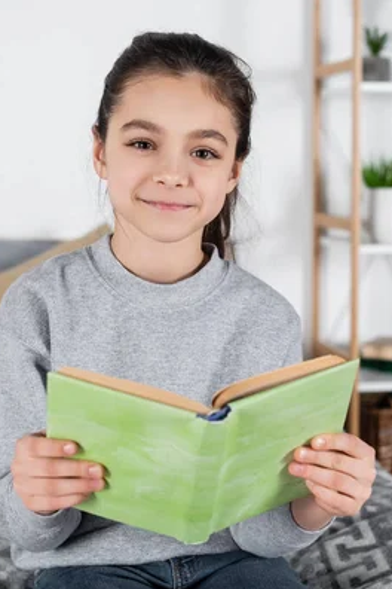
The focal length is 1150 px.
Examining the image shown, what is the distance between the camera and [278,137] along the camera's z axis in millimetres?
2968

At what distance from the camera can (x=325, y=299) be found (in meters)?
3.04

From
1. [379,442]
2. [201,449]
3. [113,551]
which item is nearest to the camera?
[201,449]

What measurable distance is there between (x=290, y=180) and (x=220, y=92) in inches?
64.4

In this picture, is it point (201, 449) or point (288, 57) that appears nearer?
point (201, 449)

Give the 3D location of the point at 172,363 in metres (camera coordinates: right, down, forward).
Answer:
(-0.03, 0.08, 1.32)

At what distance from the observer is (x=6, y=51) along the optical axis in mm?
2848

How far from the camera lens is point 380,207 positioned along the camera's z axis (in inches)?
107

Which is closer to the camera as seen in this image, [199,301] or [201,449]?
[201,449]

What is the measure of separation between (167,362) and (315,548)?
46 centimetres

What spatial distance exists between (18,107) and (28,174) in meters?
0.17

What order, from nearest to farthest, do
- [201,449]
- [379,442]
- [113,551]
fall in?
[201,449] < [113,551] < [379,442]

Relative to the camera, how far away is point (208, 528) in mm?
1128

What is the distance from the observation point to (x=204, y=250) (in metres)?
1.49

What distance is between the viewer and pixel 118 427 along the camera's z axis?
3.40 feet

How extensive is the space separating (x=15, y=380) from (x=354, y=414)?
158 centimetres

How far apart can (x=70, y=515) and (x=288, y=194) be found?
1.86m

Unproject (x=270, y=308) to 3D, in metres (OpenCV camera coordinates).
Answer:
(0.09, 0.02, 1.39)

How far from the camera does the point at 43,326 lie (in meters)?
1.32

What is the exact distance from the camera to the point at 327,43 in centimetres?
298

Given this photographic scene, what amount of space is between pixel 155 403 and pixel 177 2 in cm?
207

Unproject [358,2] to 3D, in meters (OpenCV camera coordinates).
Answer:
(0.36, -0.65, 2.56)

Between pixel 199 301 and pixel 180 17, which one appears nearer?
pixel 199 301
